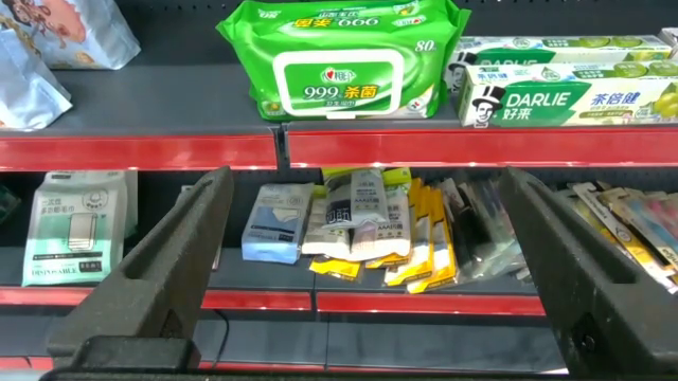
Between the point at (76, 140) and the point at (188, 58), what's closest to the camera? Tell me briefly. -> The point at (76, 140), it seems.
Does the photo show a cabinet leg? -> no
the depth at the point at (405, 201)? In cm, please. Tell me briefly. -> About 73.5 cm.
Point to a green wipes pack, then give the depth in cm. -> (341, 58), 30.9 cm
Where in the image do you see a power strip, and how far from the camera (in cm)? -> I can't see the power strip here.
